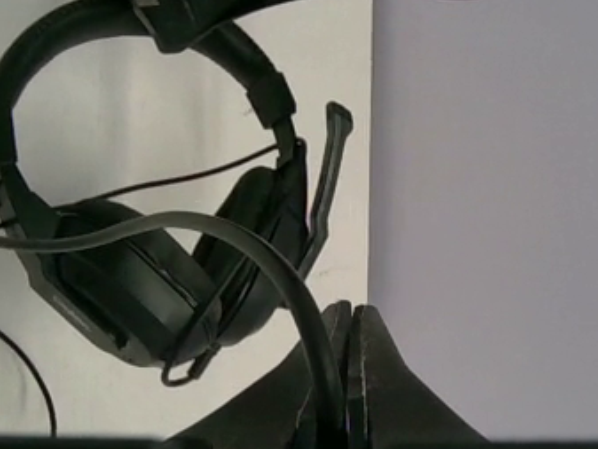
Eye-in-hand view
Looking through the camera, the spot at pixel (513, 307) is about 62.1 cm away.
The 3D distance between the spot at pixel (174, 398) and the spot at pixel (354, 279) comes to 23.2 cm.
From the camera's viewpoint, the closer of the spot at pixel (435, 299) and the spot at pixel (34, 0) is the spot at pixel (34, 0).
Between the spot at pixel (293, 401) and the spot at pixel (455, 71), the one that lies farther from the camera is the spot at pixel (455, 71).
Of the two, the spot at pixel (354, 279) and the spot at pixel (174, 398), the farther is the spot at pixel (354, 279).
